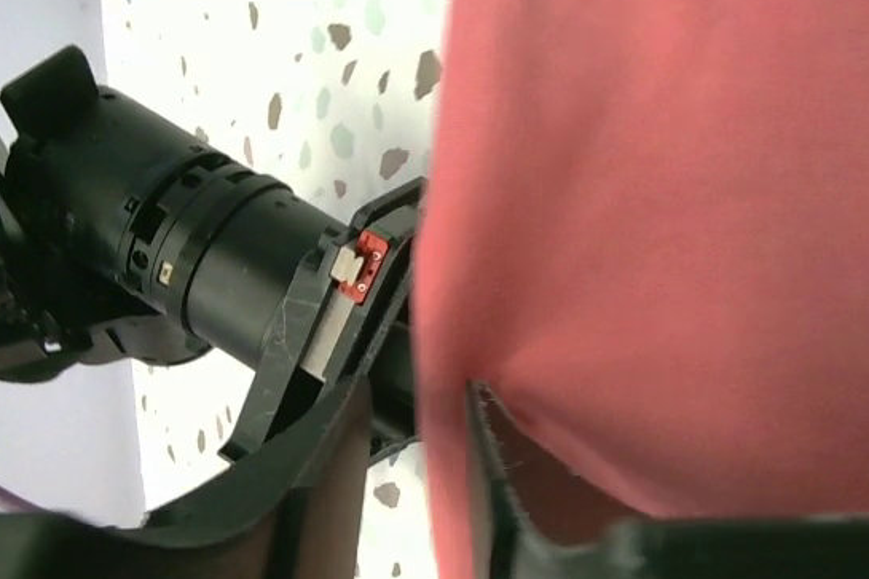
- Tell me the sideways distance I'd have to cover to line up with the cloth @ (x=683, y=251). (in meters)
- 0.067 m right, approximately.
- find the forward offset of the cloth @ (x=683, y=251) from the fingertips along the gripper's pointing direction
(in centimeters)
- 3.0 cm from the fingertips.
